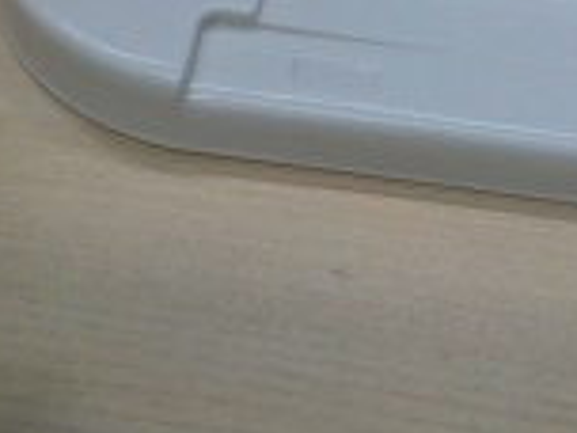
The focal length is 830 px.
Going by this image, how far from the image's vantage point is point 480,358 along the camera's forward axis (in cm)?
10.5

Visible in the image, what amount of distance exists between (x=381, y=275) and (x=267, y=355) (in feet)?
0.063

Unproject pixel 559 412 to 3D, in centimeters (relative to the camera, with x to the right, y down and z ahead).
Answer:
(3.4, 2.4, 10.1)

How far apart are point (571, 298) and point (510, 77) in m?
0.031

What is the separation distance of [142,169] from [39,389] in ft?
0.117

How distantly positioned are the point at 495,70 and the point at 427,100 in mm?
11

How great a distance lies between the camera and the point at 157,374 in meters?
0.103

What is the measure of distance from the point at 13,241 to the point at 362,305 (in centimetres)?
4.9

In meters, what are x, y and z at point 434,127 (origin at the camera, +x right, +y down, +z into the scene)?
(0.019, -0.012, 0.112)

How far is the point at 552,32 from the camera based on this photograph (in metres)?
0.126

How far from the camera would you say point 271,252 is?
0.371ft

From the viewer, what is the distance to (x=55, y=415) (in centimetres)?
10.0

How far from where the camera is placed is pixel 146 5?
11.9cm

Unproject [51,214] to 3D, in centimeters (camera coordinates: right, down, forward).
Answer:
(-3.3, 0.0, 11.6)

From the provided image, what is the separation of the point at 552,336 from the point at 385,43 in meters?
0.046

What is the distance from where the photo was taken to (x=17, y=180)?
0.391 feet

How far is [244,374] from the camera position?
103 mm

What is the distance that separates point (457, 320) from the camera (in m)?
0.107
